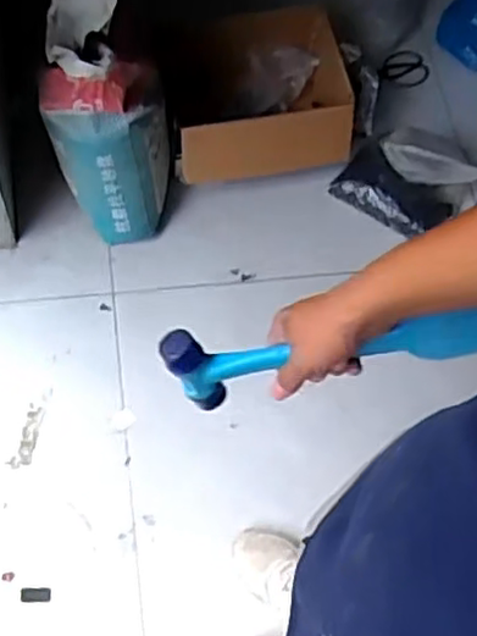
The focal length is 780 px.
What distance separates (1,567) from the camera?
4.357ft

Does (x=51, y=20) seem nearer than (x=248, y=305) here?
Yes

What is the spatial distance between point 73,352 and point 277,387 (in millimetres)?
850

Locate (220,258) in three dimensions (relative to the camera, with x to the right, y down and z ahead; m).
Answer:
(-0.039, -0.122, 1.585)

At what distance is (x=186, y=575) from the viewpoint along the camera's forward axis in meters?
1.380

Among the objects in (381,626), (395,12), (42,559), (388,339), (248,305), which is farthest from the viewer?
(395,12)

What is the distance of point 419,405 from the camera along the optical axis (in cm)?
143.6

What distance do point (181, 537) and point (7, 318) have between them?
53.0cm

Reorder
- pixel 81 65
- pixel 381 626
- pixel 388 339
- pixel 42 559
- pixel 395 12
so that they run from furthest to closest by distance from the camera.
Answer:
pixel 395 12 > pixel 42 559 > pixel 81 65 > pixel 388 339 > pixel 381 626

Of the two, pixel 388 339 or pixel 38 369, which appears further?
pixel 38 369

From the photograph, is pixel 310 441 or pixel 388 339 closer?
pixel 388 339

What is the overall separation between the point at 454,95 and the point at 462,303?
1305 mm

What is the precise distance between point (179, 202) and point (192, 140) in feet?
0.534

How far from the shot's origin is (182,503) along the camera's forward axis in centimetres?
141.6

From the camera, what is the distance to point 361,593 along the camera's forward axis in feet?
1.271

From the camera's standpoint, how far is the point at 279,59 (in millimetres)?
1685

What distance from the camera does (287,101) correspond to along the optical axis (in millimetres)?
1721

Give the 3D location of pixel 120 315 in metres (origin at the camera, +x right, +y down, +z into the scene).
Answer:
(-0.235, -0.006, 1.531)

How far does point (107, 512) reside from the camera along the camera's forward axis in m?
1.388

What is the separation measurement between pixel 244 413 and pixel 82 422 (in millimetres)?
300

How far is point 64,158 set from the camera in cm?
141.8

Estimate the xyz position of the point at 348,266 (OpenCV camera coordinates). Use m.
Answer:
(0.221, -0.106, 1.610)

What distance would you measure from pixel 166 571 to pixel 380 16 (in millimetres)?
1227
